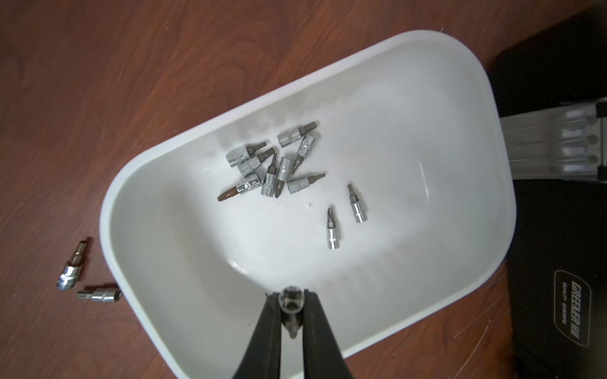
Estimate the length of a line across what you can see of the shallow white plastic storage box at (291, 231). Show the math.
Real size ≈ 25.0 cm
Edge pixels: (130, 306), (502, 135)
Size in the image = √((502 − 130)² + (306 − 135)²) = 409 px
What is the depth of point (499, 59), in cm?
18.4
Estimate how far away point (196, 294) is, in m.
0.179
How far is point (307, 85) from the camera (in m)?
0.125
